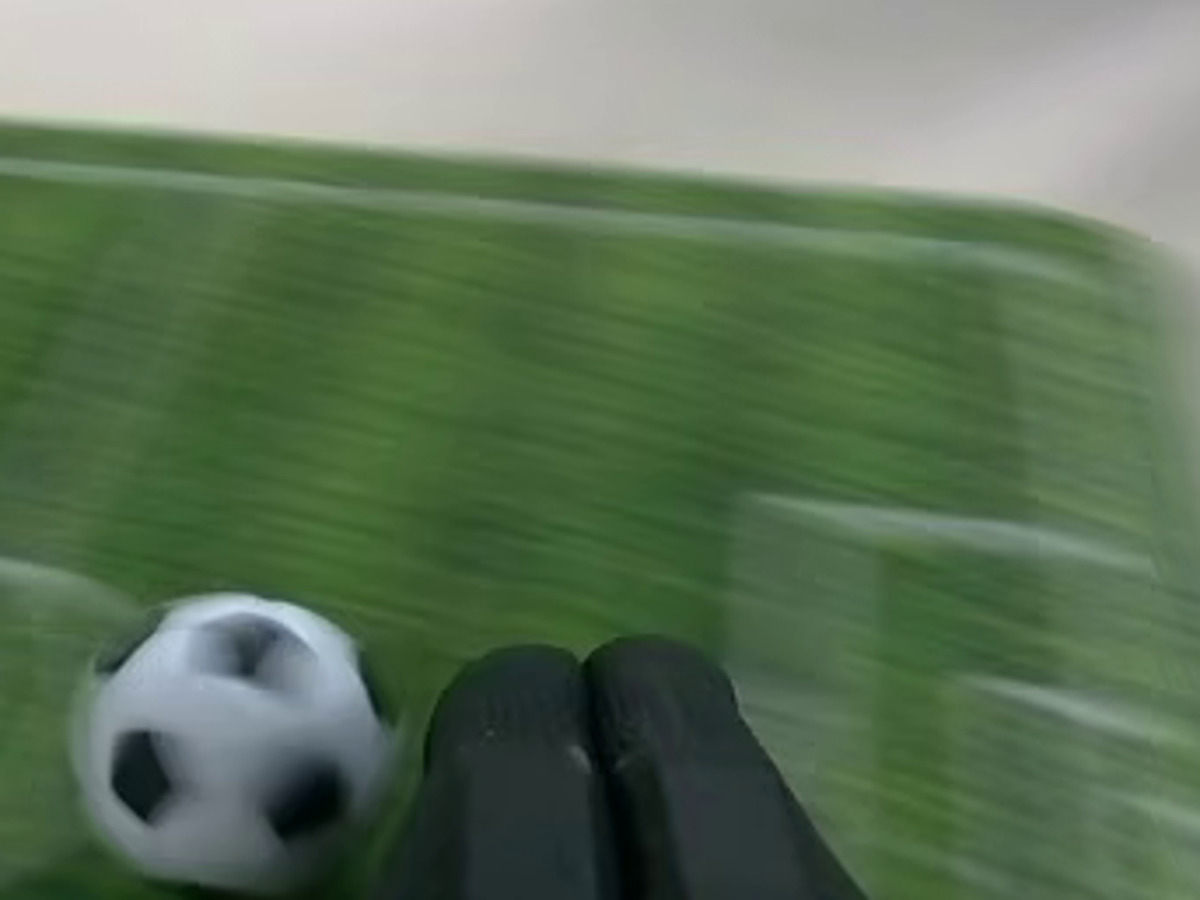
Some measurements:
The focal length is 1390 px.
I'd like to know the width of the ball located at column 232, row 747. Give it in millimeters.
about 25 millimeters
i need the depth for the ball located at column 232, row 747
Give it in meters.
about 0.099 meters
